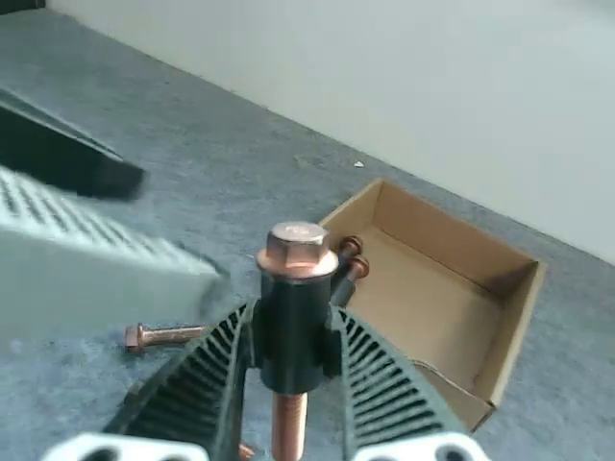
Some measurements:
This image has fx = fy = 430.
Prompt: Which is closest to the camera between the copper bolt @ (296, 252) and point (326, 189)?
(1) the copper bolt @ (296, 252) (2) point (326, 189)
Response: 1

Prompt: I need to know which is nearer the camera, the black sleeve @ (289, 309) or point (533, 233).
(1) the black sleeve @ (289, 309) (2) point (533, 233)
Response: 1

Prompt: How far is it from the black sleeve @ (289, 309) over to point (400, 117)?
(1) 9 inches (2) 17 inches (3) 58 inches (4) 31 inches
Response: 2

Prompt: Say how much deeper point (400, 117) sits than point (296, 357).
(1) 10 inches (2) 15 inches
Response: 2

